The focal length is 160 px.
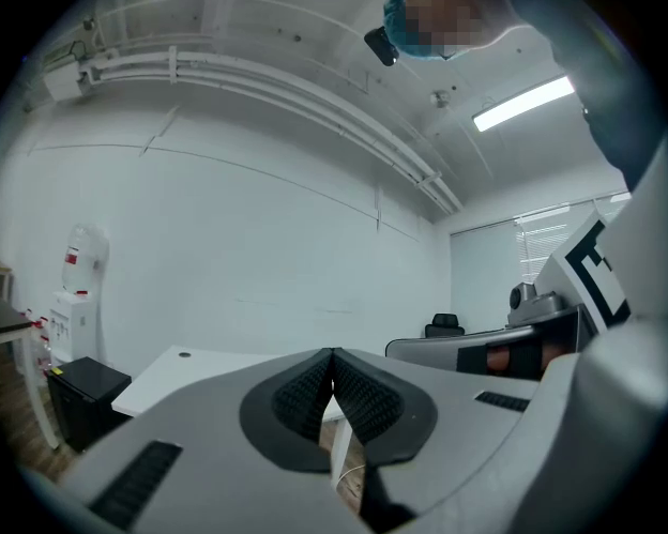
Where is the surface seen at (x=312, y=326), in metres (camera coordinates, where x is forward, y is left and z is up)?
(1.269, 0.179, -0.492)

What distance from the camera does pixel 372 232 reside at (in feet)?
5.66

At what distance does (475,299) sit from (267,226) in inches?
100.43

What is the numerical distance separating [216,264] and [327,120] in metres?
1.56

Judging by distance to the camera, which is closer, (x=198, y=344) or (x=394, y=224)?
(x=198, y=344)

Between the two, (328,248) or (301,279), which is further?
(328,248)

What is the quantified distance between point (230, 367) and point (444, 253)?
9.214 feet

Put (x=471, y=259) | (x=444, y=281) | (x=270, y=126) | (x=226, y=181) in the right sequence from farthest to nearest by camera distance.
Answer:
(x=444, y=281), (x=471, y=259), (x=270, y=126), (x=226, y=181)

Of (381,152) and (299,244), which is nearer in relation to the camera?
(299,244)

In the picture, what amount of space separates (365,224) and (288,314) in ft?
3.91

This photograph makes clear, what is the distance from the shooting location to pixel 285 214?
1274mm

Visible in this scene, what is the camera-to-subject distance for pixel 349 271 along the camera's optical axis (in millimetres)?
1518

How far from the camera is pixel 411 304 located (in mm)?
1931

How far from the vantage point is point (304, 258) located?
1.31 m

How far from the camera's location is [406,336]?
5.991ft

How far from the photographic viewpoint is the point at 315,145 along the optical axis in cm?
152.3

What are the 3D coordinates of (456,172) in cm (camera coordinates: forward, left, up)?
(215.1, -208.6, 160.4)

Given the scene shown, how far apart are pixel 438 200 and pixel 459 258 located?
2.909 feet

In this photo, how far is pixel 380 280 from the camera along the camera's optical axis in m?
1.70

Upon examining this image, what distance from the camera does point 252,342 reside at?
102.8cm

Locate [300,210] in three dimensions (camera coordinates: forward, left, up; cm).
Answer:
(134.4, 29.1, 49.5)

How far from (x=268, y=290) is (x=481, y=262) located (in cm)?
253.9

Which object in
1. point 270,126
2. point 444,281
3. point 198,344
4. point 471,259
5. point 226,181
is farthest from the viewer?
point 444,281
